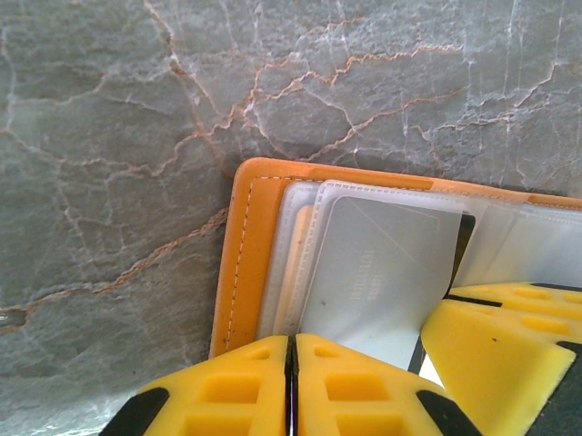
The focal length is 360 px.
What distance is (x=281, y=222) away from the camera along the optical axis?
0.275 feet

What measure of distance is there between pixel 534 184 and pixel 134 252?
135mm

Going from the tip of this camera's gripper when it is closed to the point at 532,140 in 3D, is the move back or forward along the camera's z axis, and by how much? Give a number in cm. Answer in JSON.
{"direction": "forward", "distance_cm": 2.7}

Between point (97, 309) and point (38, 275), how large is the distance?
0.55 inches

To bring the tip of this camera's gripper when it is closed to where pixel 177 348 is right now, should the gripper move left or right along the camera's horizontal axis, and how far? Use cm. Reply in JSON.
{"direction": "left", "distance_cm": 2.9}

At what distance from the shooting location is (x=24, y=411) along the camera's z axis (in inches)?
3.14

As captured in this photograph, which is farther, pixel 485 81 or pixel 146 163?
pixel 485 81

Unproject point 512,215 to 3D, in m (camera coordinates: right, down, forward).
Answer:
(0.073, -0.001, 0.115)

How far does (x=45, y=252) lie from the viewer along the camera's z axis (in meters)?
0.071

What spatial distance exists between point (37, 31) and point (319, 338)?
0.083 meters

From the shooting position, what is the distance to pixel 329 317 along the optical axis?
97 mm

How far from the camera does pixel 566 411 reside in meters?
0.077

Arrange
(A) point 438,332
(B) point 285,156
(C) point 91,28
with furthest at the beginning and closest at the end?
(A) point 438,332
(B) point 285,156
(C) point 91,28

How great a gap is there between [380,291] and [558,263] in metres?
0.080

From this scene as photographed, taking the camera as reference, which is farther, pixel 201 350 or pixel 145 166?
pixel 201 350

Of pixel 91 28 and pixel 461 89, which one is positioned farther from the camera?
pixel 461 89

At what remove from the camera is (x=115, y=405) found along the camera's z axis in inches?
3.48

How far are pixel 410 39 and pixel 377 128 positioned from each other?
0.023 m

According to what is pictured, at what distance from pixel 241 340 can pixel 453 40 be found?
0.097 m

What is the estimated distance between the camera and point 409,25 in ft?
0.288

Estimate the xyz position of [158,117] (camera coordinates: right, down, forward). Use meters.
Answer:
(-0.026, -0.020, 0.071)

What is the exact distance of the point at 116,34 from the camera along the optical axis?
0.064 metres

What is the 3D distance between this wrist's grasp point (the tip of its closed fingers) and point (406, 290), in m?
0.038

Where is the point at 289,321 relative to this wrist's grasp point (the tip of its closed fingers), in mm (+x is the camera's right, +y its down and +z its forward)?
(0, -8, -1)

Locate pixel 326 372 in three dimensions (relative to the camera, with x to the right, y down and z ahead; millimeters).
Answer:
(8, 30, 70)

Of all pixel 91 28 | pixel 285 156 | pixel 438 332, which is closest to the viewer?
pixel 91 28

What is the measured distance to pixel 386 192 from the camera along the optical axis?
0.091 meters
